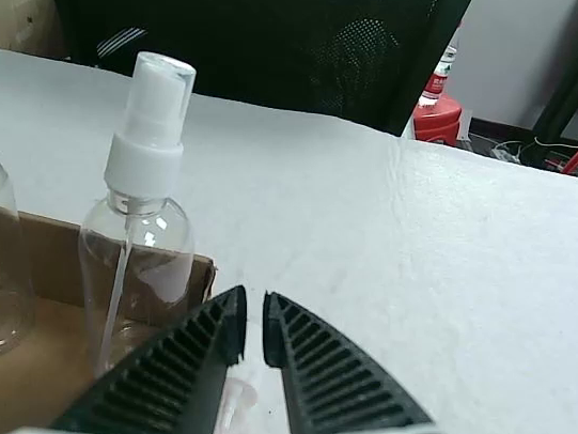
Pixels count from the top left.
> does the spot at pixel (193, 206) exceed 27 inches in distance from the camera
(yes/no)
no
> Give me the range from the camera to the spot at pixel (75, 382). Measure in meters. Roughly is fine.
The spot at pixel (75, 382) is at a depth of 0.21 meters.
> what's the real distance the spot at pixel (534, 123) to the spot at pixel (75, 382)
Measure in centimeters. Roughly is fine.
Measured in 3D, the distance from the spot at pixel (534, 123) to the spot at pixel (75, 382) is 216 centimeters.
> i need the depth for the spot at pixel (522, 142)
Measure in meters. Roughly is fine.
The depth of the spot at pixel (522, 142) is 2.03 meters.
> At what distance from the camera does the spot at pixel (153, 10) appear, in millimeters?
The camera sees the spot at pixel (153, 10) at a depth of 527 millimeters.
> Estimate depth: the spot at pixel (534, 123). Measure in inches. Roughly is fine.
Measured from the camera, the spot at pixel (534, 123) is 79 inches away.
